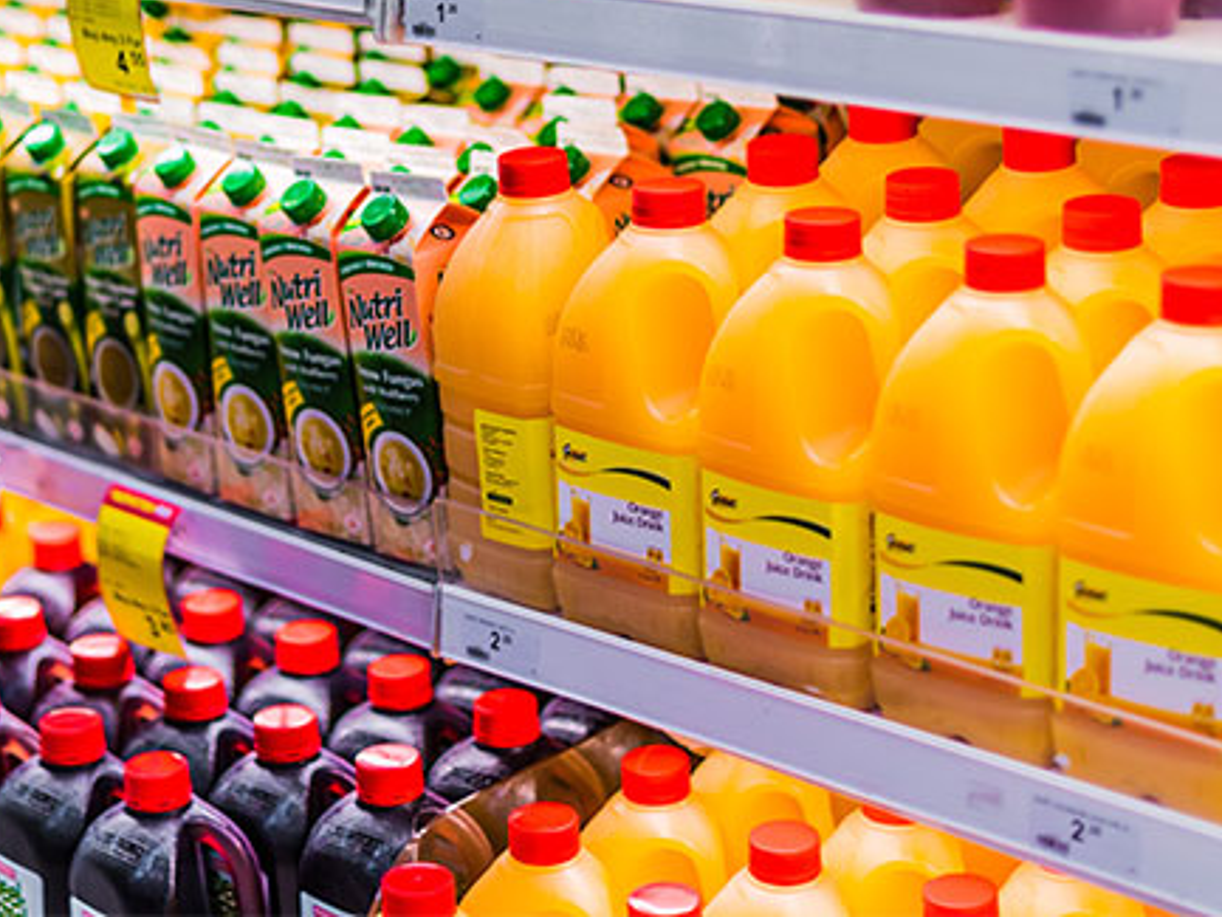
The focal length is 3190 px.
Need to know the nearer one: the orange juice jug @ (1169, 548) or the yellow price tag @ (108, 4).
It looks like the orange juice jug is nearer.
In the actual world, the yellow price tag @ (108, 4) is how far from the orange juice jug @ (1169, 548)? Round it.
approx 0.75 metres
